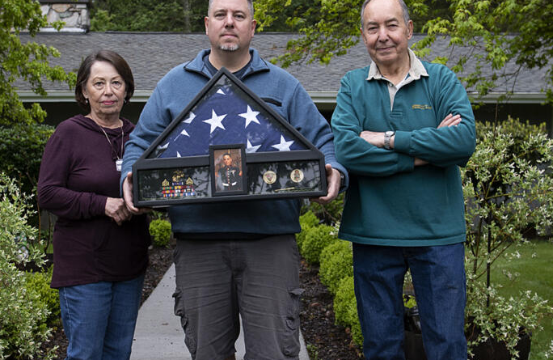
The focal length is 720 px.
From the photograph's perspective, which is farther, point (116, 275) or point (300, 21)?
point (300, 21)

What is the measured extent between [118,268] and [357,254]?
3.40 feet

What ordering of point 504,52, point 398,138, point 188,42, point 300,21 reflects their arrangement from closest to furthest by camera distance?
point 398,138 → point 504,52 → point 300,21 → point 188,42

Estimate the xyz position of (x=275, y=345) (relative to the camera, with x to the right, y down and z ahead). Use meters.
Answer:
(-0.01, 0.67, 2.92)

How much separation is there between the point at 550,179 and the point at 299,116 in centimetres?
163

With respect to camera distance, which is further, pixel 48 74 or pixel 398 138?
pixel 48 74

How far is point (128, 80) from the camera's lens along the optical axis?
3297 millimetres

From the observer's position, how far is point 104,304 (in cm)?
309

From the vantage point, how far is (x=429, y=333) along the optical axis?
3.03 m

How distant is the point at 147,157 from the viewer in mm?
2819

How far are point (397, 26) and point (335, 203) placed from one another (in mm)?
7725

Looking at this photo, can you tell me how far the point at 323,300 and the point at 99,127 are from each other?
4604mm

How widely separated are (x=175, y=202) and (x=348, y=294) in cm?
321

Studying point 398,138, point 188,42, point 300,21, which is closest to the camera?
point 398,138

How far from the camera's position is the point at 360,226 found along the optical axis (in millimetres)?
3019

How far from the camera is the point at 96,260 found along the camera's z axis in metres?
3.06

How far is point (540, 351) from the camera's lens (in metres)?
5.52

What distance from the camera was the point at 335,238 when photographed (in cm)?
792

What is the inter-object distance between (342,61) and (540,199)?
11.4 metres

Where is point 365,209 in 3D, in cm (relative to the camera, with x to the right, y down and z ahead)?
(37, 12, 302)

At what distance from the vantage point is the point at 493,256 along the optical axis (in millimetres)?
3961

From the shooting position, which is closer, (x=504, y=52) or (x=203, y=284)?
(x=203, y=284)

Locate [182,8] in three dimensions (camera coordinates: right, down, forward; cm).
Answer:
(-346, -629, 2618)
